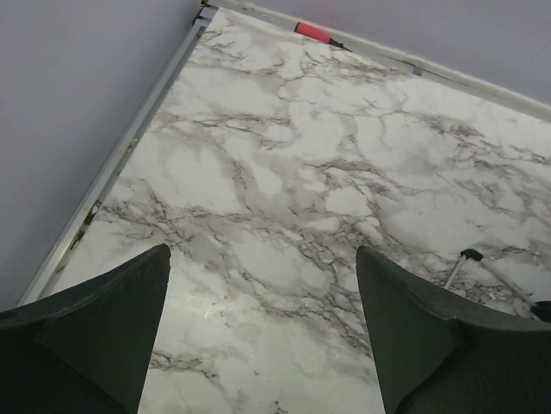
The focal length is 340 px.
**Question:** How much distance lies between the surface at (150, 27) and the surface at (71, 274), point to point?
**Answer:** Roughly 313 millimeters

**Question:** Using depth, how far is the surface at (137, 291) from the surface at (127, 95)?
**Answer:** Roughly 383 millimeters

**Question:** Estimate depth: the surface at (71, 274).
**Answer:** Roughly 342 millimeters

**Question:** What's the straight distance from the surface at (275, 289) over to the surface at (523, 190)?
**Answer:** Roughly 372 millimeters

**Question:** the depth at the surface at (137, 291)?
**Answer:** Roughly 113 millimeters

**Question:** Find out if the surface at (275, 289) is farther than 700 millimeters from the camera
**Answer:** No

